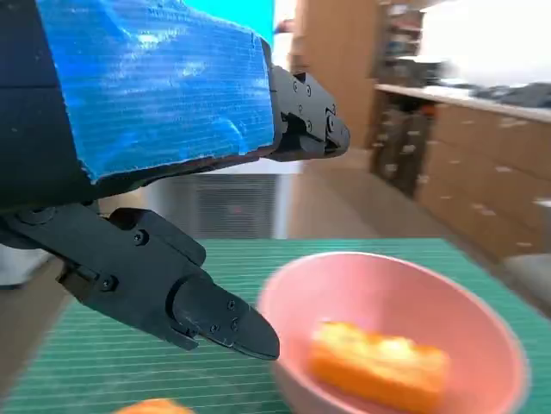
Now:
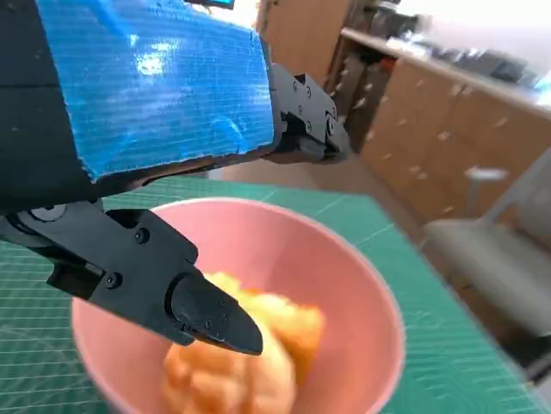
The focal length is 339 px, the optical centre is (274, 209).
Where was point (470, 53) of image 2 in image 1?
[514, 88]
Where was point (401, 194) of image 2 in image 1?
[468, 234]
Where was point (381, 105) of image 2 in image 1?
[430, 148]
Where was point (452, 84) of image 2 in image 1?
[503, 117]
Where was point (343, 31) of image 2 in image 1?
[377, 87]
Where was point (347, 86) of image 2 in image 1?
[391, 135]
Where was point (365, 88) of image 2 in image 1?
[408, 134]
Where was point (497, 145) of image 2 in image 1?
out of view
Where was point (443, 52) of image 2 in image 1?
[487, 90]
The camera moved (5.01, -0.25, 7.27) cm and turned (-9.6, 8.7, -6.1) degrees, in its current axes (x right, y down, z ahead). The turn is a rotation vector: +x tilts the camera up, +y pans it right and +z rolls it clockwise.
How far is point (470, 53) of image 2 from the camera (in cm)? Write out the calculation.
In image 1: (514, 88)
Lens distortion: small
Without the rotation = (514, 88) rotated by (9.6, -8.7, 6.1) degrees = (470, 58)
Shift in y = 58 - 53 = 5 px, too small to triangulate
Depth by eye ≈ 203.4 cm
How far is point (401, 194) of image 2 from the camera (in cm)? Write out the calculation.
In image 1: (468, 234)
Lens distortion: small
Without the rotation = (468, 234) rotated by (9.6, -8.7, 6.1) degrees = (404, 194)
Shift in x = 404 - 401 = 3 px, too small to triangulate
Depth by eye ≈ 212.0 cm
